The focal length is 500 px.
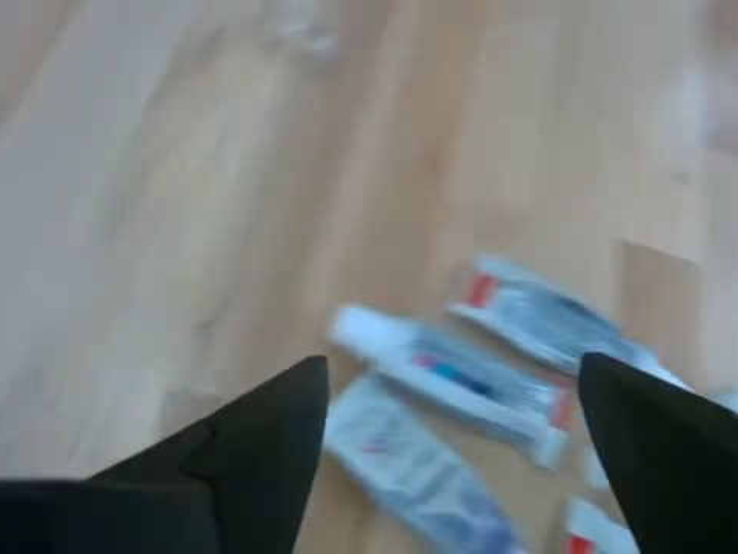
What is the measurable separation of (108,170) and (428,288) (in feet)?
0.434

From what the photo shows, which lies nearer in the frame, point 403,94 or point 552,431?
point 552,431

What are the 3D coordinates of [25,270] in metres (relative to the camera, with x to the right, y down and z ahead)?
(-0.119, -0.002, 0.183)

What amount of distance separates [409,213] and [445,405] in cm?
8.3

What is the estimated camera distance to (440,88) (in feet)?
0.791

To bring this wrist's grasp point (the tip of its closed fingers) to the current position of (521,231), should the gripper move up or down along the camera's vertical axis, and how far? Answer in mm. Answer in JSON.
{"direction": "up", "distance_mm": 41}

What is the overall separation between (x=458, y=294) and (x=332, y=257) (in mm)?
54

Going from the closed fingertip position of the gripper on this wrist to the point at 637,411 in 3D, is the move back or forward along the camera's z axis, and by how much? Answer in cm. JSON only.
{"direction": "back", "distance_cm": 2.8}

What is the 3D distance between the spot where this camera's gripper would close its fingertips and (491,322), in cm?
9.3

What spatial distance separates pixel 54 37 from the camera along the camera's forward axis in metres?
0.216

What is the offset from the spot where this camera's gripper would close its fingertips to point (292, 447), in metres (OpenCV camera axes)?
(-0.033, 0.008, -0.024)

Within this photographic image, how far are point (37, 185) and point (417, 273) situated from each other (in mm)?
146

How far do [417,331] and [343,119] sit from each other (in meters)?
0.106

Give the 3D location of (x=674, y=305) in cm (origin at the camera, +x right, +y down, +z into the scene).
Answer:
(14.6, 1.4, 22.5)

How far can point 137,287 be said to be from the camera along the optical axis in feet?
0.615

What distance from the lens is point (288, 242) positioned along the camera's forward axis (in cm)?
20.2

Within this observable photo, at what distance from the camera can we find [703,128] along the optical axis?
266 mm

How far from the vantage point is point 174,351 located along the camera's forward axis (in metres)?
0.182

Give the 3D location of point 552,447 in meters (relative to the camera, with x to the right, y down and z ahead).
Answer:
(0.073, 0.067, 0.190)

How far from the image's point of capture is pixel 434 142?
0.230 m

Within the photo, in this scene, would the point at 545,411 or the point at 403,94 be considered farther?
the point at 403,94

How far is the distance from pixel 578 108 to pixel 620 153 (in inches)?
1.26

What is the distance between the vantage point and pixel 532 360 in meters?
0.200

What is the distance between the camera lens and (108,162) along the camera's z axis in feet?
0.660

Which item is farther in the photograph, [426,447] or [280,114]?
[280,114]
